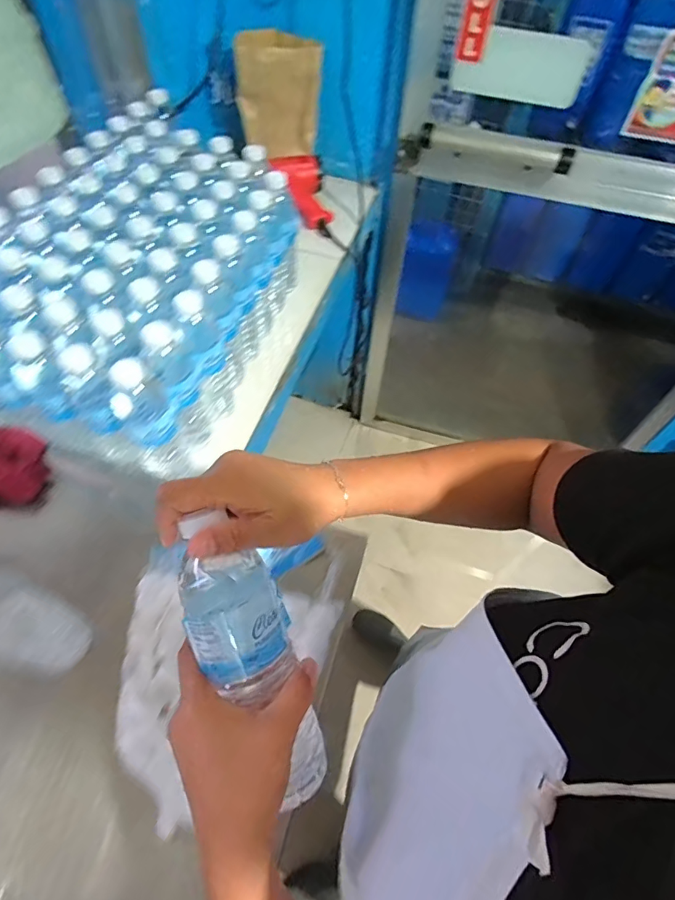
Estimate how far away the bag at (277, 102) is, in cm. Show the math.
Edges: (274, 29), (274, 159)
Real size ≈ 27.5 cm
Size in pixels = 159 − 29 = 130 px
Focal length ≈ 470 px
Distance = focal length × real size ÷ size in pixels = 470 × 27.5 ÷ 130 = 99.4 cm
